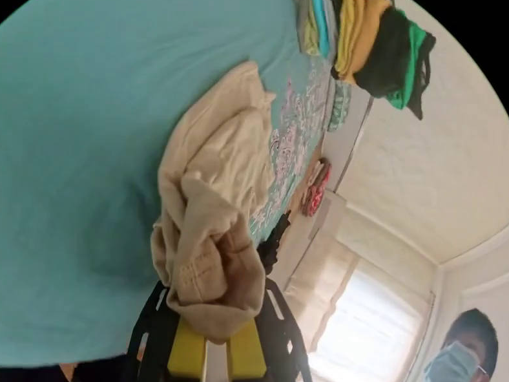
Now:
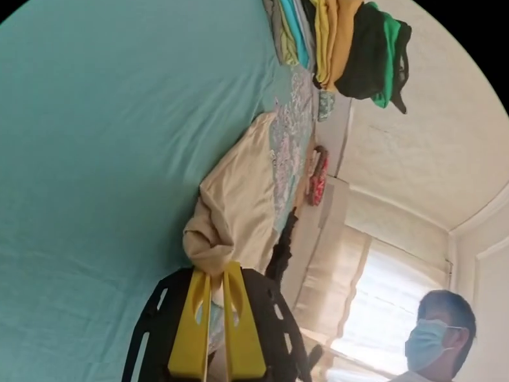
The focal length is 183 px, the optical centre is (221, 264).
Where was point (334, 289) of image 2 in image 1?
[314, 302]
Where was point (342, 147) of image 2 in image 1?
[346, 165]
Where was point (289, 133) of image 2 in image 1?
[297, 124]
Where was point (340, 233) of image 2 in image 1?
[329, 247]
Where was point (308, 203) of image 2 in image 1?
[302, 212]
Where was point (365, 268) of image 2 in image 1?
[348, 286]
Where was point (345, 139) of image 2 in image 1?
[351, 156]
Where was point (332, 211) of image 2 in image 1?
[325, 224]
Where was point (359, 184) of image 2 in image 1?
[356, 203]
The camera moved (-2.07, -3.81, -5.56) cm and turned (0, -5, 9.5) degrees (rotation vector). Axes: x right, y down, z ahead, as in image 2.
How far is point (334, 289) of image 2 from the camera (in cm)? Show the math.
In image 1: (314, 302)
Lens distortion: too large to triangulate
Depth: about 156.4 cm
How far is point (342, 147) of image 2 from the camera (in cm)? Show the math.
In image 1: (346, 165)
Lens distortion: too large to triangulate
Depth: about 126.6 cm
